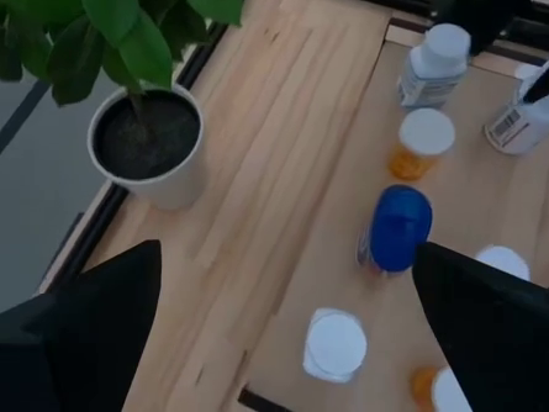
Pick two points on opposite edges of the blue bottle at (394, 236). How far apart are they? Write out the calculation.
Real span ≈ 6.5 cm
Opposite edges: (378, 269), (417, 190)
Span in the image = sqrt((417 - 378)^2 + (269 - 190)^2) = 88 px
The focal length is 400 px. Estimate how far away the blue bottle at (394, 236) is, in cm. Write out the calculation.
Distance = focal length * real span / span in the image = 400 * 6.5 / 88 = 29.5 cm
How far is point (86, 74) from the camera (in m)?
0.207
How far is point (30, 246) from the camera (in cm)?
144.7
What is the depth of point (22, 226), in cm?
147.5
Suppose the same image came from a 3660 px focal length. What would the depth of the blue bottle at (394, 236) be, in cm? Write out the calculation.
Distance = focal length * real span / span in the image = 3660 * 6.5 / 88 = 270.3 cm
